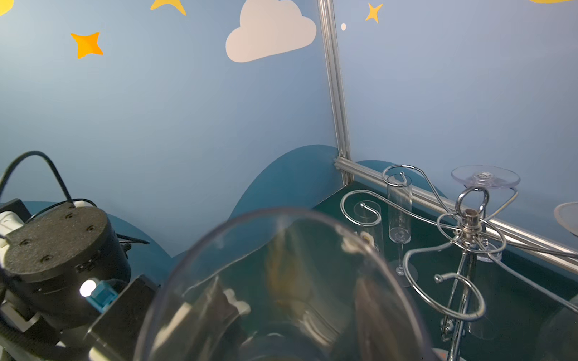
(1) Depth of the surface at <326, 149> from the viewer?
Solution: about 92 cm
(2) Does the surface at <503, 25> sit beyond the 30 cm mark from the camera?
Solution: yep
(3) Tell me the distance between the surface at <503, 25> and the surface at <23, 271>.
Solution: about 69 cm
